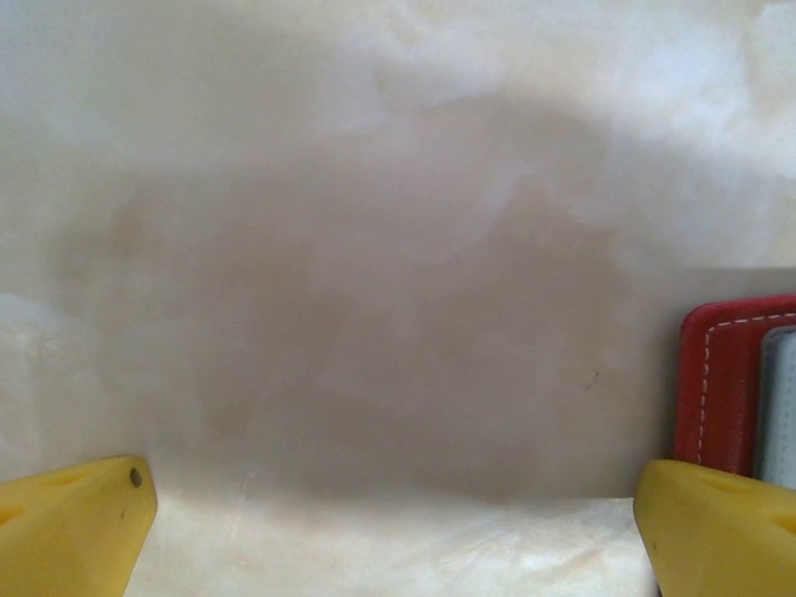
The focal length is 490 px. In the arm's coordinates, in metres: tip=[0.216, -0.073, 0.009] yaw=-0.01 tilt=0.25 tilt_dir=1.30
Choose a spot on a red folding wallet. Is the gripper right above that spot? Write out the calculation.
Red folding wallet: at (723, 335)
Spot straight below the gripper: (393, 478)
Gap right in the picture ~ 0.056 m
Gap up in the picture ~ 0.031 m
Picture right, in the arm's axes = (cos(yaw), sin(yaw)) = (cos(-0.01), sin(-0.01)) = (1.000, -0.010)
Picture up, in the arm's axes = (-sin(yaw), cos(yaw)) = (0.010, 1.000)
Move = gap right * picture right + gap up * picture up = 0.056 * (1.000, -0.010) + 0.031 * (0.010, 1.000) = (0.056, 0.030) m
Goal = tip + move = (0.216, -0.073) + (0.056, 0.030) = (0.272, -0.043) m
Distance to move = sqrt(0.056**2 + 0.030**2) = 0.064 m
Lined up (within 0.02 m)? 0.064 >= 0.02, so no
